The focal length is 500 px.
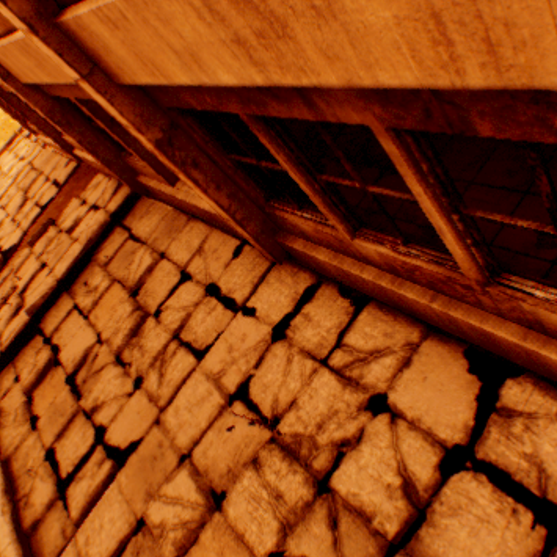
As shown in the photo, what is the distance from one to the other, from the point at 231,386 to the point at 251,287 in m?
1.37

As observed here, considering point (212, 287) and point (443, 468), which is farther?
point (212, 287)

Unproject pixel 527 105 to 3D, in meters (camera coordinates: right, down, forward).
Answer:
(0.88, -0.61, 1.80)

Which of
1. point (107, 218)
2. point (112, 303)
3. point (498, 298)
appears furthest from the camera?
point (107, 218)

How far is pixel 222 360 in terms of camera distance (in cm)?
604

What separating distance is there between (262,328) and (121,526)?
8.94ft

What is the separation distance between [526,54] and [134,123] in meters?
4.07

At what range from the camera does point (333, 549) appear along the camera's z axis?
13.1 feet

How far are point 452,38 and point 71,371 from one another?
7910 millimetres

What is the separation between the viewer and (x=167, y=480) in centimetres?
541

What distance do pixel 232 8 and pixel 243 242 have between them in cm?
492

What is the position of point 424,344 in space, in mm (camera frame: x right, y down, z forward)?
(1331, 612, 4549)

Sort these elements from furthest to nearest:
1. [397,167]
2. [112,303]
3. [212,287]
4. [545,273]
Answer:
1. [112,303]
2. [212,287]
3. [545,273]
4. [397,167]

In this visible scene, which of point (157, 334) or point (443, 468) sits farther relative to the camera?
point (157, 334)

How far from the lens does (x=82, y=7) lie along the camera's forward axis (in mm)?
3668

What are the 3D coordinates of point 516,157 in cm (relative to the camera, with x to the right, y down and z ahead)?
(215, -108, 457)

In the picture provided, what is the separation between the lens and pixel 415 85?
6.23ft

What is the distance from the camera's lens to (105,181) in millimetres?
12166

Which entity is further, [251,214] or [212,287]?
[212,287]

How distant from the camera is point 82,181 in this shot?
13.5 meters

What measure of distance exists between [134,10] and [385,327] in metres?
3.34

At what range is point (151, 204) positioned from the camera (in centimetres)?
984

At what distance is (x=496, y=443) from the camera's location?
3.70m
